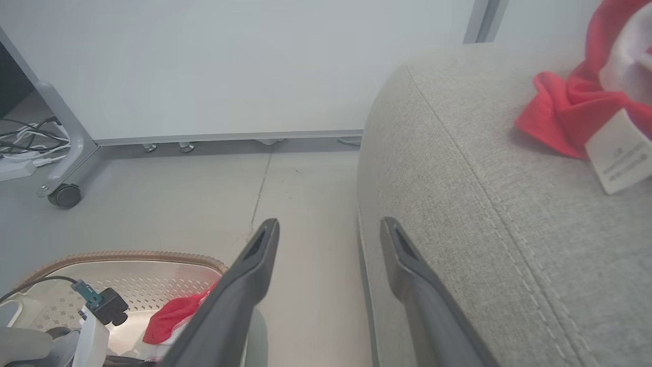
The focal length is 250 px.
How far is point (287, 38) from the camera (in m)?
0.513
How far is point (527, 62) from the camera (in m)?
0.212
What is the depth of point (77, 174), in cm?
62.5
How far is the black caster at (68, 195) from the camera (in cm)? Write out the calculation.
True size ~ 6.3 cm
Edge pixels: (56, 205), (78, 187)
Size in pixels = sqrt((78 - 56)**2 + (205 - 187)**2) = 28 px
Distance = focal length * true size / size in pixels = 250 * 6.3 / 28 = 56.2 cm
